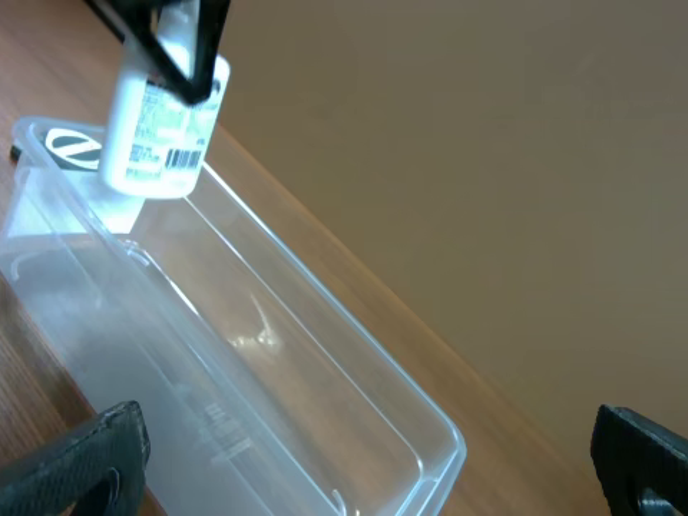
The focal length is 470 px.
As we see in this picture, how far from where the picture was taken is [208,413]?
24.0 cm

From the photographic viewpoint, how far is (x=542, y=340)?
57.4 cm

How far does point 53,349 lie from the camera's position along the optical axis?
294mm

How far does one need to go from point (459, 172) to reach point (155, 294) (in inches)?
17.64

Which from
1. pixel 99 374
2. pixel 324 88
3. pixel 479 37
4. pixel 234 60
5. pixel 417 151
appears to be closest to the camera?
pixel 99 374

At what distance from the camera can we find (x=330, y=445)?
360 millimetres

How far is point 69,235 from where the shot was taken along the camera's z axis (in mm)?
272

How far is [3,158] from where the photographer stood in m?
0.405

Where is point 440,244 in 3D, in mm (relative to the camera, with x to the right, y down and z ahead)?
(132, -18, 623)

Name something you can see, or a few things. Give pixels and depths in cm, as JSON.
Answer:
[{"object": "bottle", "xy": [158, 128], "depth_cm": 28.5}]

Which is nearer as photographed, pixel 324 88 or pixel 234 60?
pixel 324 88

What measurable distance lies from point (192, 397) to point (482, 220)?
0.449 metres

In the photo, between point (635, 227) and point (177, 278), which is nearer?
point (177, 278)

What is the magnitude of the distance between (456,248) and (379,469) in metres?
0.327

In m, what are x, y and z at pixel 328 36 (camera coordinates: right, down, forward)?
(-0.020, -0.315, 0.662)

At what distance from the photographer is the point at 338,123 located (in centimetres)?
67.6

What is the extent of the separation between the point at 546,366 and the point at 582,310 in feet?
0.286

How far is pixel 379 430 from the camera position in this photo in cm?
40.2
